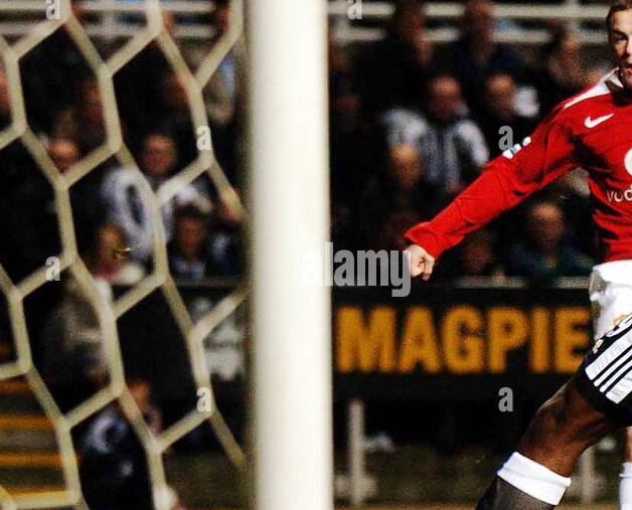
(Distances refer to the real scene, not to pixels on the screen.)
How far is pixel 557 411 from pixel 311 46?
406 centimetres

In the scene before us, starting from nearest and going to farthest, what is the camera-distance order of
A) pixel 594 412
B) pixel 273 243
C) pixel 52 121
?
pixel 273 243, pixel 594 412, pixel 52 121

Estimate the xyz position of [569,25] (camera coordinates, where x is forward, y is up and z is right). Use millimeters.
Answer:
(25399, 1298, 1432)

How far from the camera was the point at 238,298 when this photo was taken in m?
8.10

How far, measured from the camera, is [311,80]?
7.18m

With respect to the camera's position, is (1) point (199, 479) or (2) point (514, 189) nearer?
(2) point (514, 189)

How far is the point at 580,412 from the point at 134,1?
13.0 meters

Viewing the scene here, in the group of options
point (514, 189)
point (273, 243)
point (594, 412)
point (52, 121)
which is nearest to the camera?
point (273, 243)

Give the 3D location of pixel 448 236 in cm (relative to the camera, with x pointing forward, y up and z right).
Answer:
(1248, 5, 37)

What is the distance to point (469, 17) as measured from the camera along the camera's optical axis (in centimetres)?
2436

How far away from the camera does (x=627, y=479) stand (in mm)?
13078

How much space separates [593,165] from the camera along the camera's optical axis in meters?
13.3

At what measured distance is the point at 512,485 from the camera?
11169mm

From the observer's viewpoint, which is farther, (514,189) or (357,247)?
(357,247)

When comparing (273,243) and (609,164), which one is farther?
(609,164)

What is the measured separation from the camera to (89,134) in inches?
830

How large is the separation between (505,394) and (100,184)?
9.16ft

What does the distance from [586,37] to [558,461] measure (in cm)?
1464

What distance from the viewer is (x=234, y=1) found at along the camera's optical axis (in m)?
7.86

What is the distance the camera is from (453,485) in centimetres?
2365

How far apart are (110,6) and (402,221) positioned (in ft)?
7.01

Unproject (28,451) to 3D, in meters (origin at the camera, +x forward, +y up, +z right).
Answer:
(22.38, -0.98, -1.43)

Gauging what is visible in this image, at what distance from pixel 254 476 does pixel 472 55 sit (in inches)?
681
